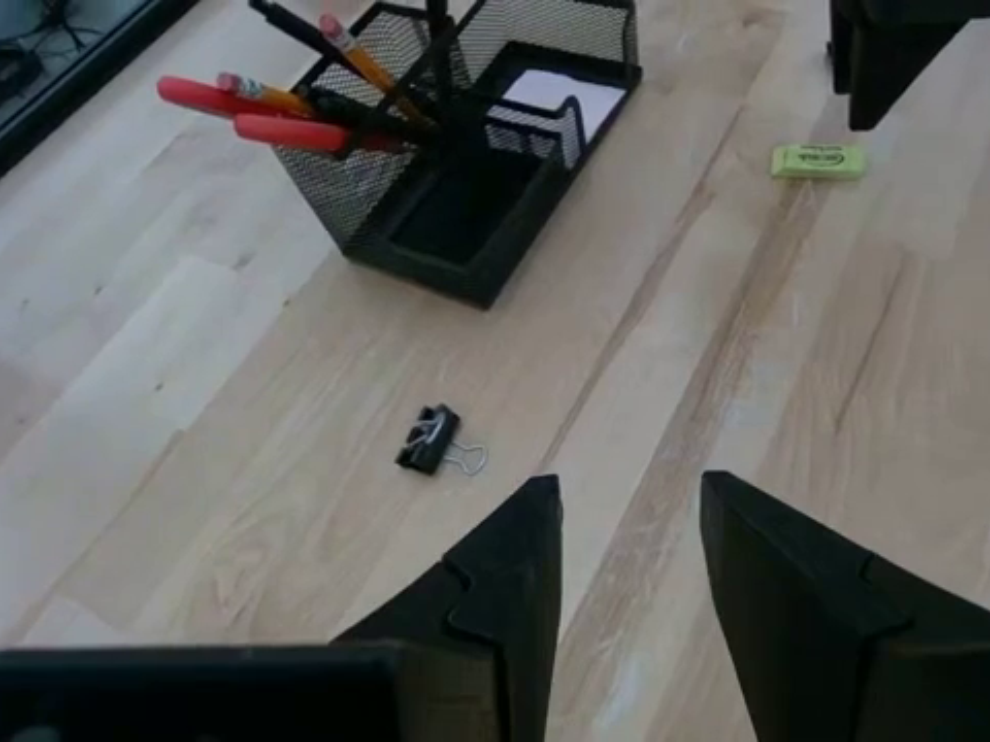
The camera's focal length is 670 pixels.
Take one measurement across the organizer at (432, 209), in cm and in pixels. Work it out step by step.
Real size ≈ 13.5 cm
Opposite edges: (360, 43), (569, 183)
Size in the image = √((569 − 360)² + (183 − 43)²) = 252 px
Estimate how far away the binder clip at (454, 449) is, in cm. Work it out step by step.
Real size ≈ 4.0 cm
Opposite edges: (412, 430), (485, 463)
Size in the image = √((485 − 412)² + (463 − 430)²) = 80 px
Distance from the camera = focal length × real size ÷ size in the image = 670 × 4.0 ÷ 80 = 33.5 cm
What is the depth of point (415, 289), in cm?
38.7
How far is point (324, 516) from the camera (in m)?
0.326
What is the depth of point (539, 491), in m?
0.097
